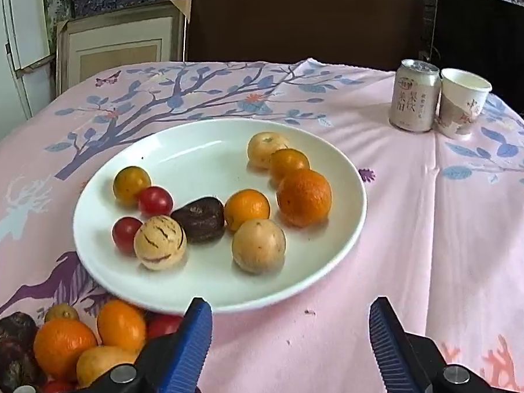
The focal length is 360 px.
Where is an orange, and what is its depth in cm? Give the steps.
Location: (304, 193)
Edges: (296, 170), (313, 222)
Span in pixels = √((313 − 296)² + (222 − 170)²) = 55 px
Physical span ≈ 4.5 cm
Distance from the camera = focal length × physical span / span in pixels = 360 × 4.5 / 55 = 29.5 cm
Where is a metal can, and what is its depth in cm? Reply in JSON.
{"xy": [417, 83], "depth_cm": 42.5}
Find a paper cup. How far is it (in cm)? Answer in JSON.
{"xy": [465, 91], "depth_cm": 40.3}
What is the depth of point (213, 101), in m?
0.54
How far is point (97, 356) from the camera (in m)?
0.17
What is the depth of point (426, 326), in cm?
23.3
